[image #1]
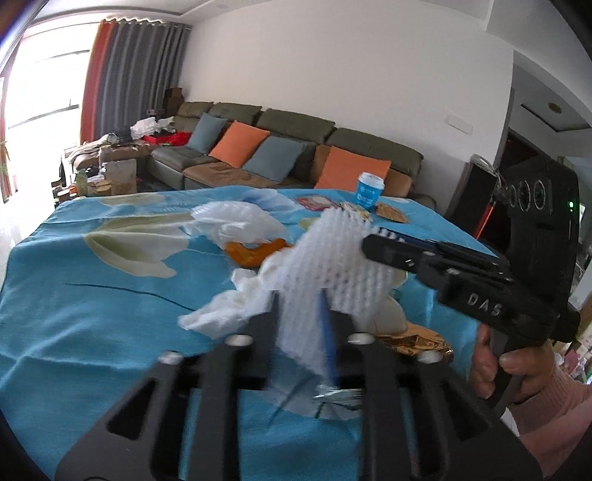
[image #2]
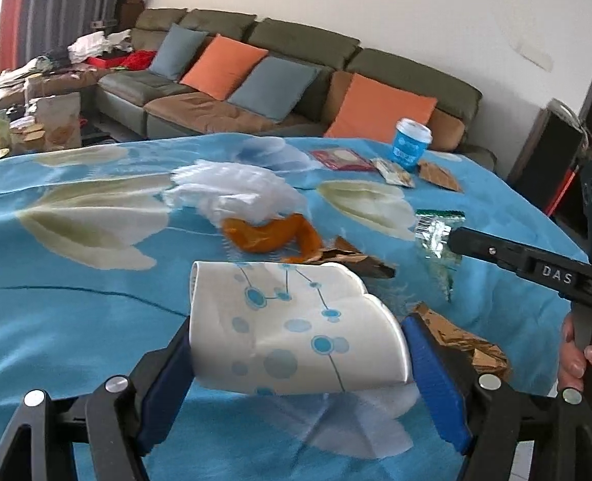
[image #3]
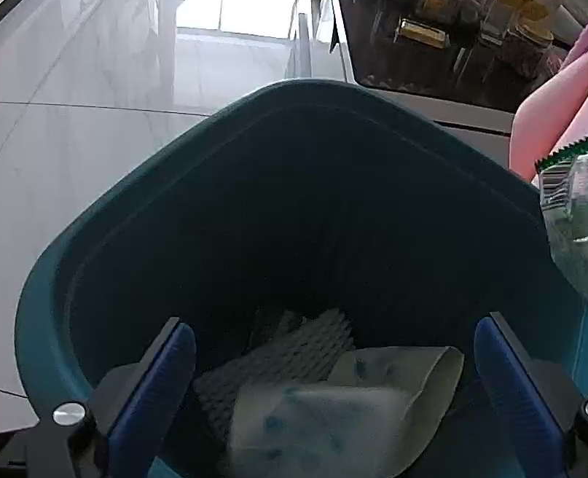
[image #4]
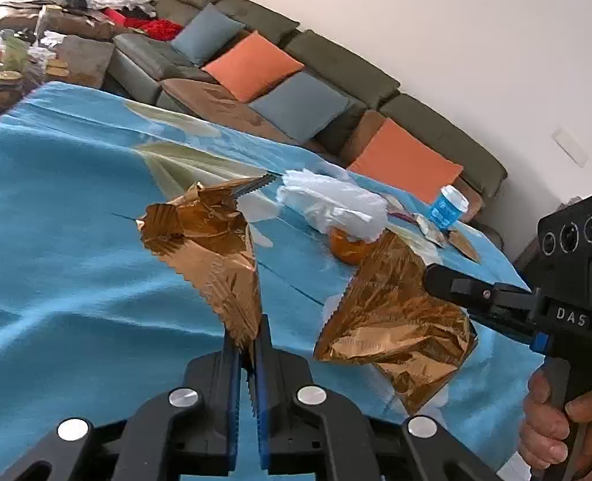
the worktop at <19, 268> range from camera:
14 cm
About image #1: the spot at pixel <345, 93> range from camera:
156 cm
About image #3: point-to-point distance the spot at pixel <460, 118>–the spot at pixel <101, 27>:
131 cm
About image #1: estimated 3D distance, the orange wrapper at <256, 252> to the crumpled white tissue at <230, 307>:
9 cm
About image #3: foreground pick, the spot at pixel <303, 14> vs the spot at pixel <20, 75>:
the spot at pixel <20, 75>
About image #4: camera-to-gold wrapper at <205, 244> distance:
12 cm
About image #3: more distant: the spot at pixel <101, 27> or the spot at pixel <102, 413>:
the spot at pixel <101, 27>
